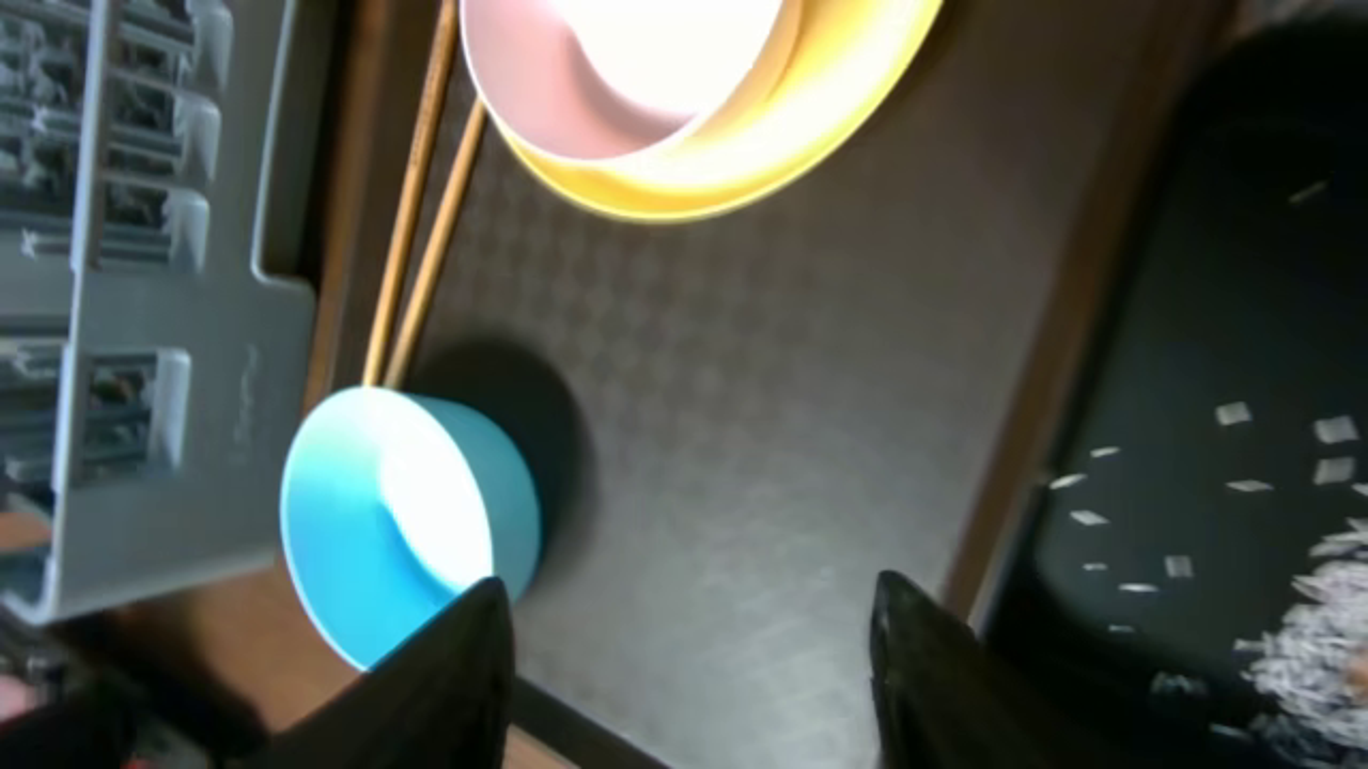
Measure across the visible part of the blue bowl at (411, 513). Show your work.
True size ≈ 11.3 cm
Opposite edges: (287, 562), (517, 452)
Size in pixels = √((517 − 287)² + (562 − 452)²) = 255 px
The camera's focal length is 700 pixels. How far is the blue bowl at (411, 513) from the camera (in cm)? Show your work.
Depth = focal length × true size ÷ size in pixels = 700 × 11.3 ÷ 255 = 31.0 cm
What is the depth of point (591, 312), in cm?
28.0
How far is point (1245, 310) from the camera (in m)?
0.188
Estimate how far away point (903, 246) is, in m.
0.227
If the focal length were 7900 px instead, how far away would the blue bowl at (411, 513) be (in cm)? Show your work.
Depth = focal length × true size ÷ size in pixels = 7900 × 11.3 ÷ 255 = 350.1 cm
